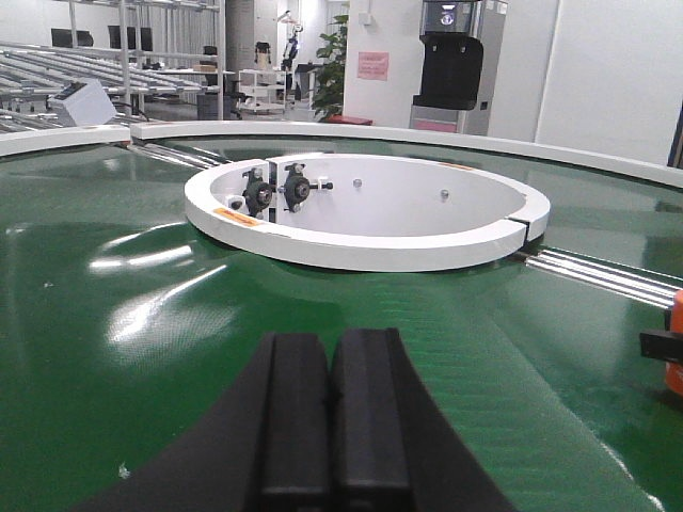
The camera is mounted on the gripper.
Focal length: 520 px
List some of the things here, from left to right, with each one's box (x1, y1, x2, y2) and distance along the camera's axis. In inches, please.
- white box: [48, 78, 116, 126], 64.0 in
- white ring-shaped barrier: [185, 154, 551, 272], 45.9 in

